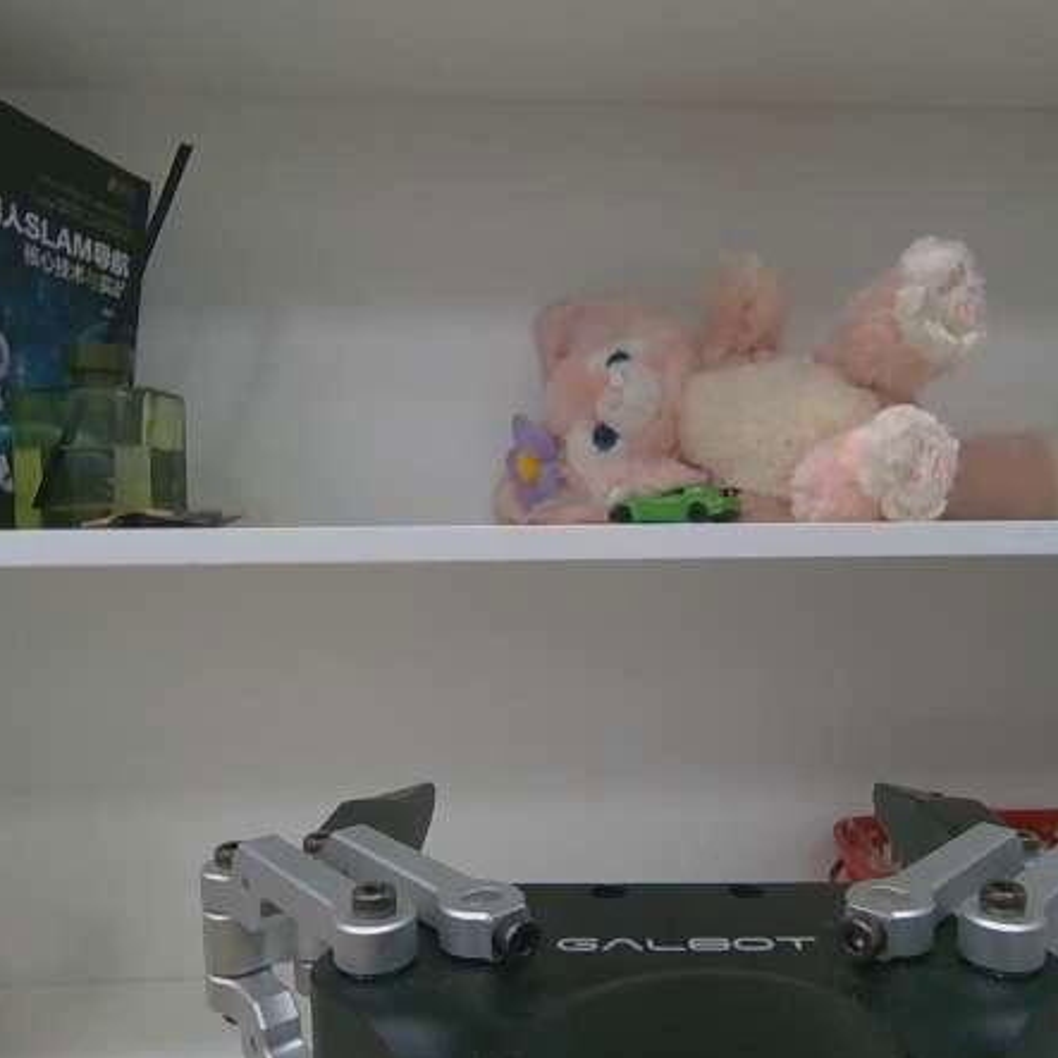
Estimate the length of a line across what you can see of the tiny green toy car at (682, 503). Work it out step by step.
True size ≈ 7.4 cm
Endpoints: (617, 503), (739, 503)
Size in the image = 739 - 617 = 122 px
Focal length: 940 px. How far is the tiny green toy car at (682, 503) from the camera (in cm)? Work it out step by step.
Depth = focal length · true size / size in the image = 940 · 7.4 / 122 = 57.0 cm
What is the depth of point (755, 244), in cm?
71.9
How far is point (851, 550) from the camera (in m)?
0.495
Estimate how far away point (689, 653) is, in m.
0.735
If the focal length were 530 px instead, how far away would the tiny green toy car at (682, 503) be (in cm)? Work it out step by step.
Depth = focal length · true size / size in the image = 530 · 7.4 / 122 = 32.1 cm
